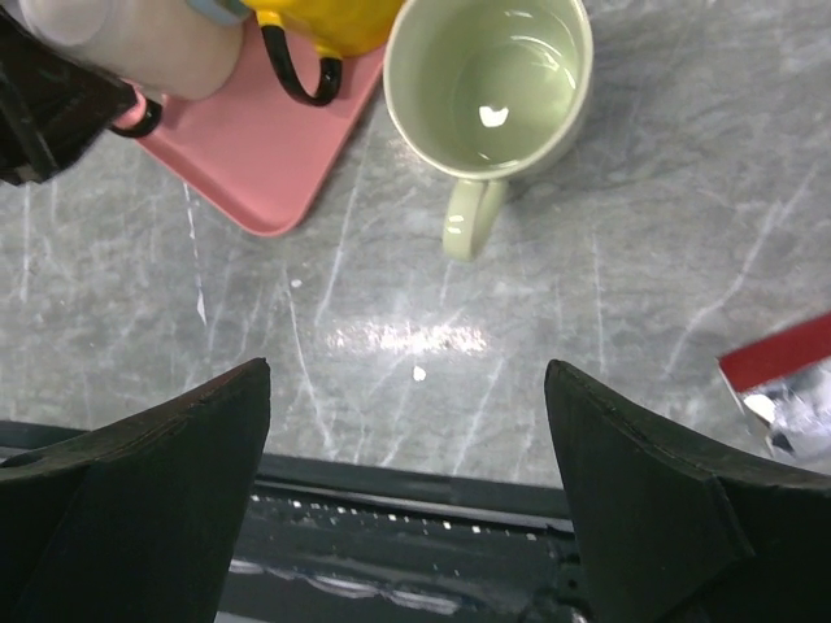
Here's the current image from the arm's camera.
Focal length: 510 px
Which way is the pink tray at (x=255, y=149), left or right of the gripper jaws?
left
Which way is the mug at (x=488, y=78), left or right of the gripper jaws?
right
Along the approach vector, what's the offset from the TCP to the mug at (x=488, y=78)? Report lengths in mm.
202
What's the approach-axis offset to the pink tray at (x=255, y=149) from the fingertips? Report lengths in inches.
8.7
